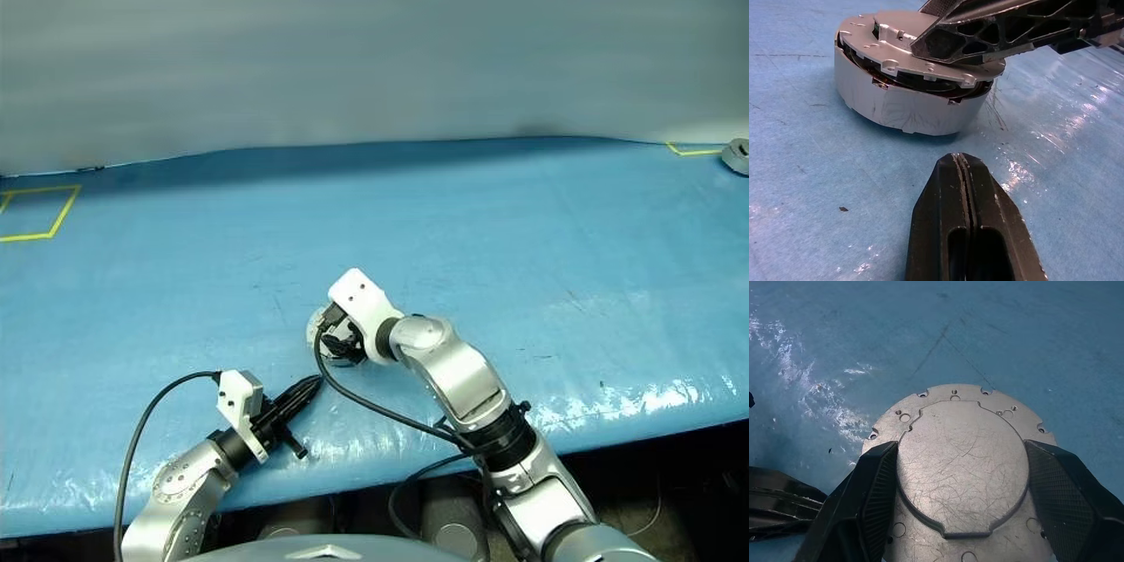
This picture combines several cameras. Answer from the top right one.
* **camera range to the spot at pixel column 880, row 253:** 3.1 inches
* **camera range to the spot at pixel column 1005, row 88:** 8.2 inches
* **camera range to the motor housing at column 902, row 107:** 4.2 inches
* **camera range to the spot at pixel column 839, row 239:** 3.1 inches
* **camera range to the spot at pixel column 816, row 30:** 7.2 inches
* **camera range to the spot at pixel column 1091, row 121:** 8.8 inches
